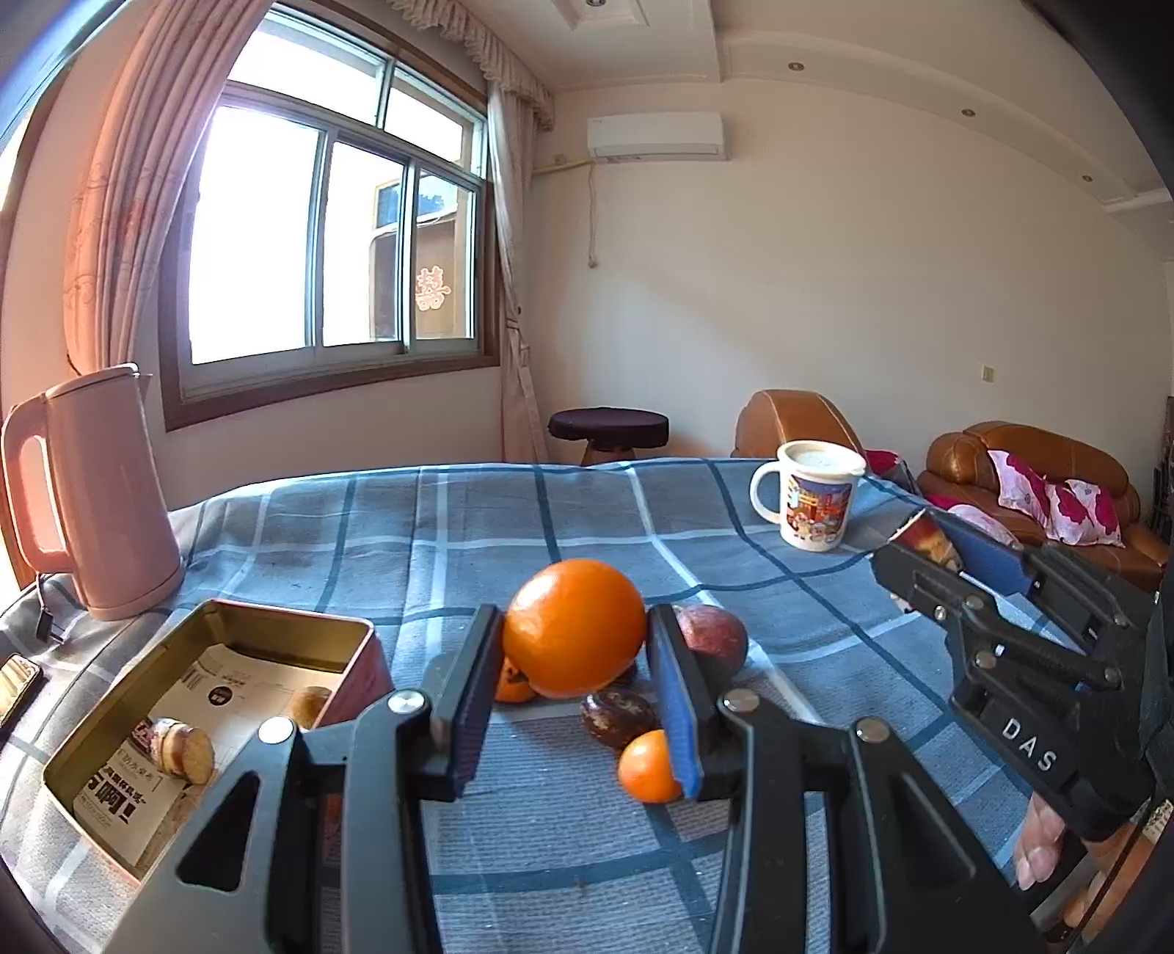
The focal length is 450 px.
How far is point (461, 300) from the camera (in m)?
2.169
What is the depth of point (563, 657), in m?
0.102
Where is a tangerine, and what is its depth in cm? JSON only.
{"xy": [572, 630], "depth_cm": 10.3}
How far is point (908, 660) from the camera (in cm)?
24.5
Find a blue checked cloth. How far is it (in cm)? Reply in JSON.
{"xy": [544, 859], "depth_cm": 14.3}
